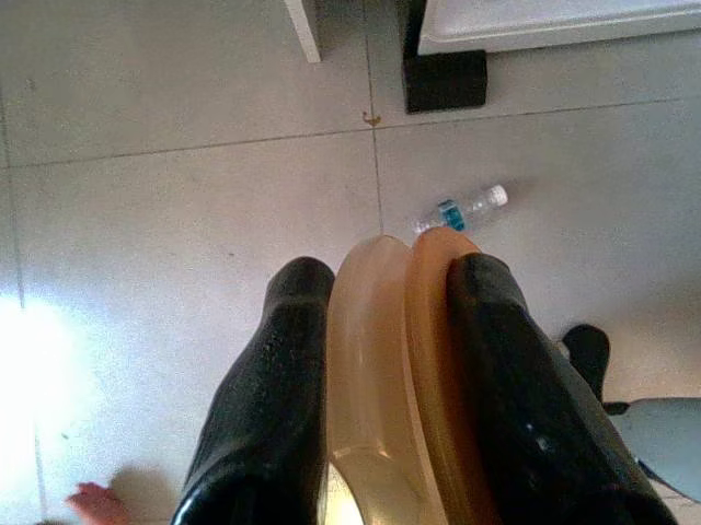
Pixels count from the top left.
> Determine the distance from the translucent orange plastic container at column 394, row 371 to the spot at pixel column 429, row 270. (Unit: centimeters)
2.4 cm.
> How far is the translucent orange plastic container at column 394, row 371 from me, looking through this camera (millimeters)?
75 mm.
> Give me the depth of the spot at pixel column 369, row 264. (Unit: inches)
4.0 in.
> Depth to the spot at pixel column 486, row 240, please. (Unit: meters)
0.632 m.
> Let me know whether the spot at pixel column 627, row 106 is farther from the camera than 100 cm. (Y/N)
N.
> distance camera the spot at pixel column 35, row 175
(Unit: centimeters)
69.1 cm.
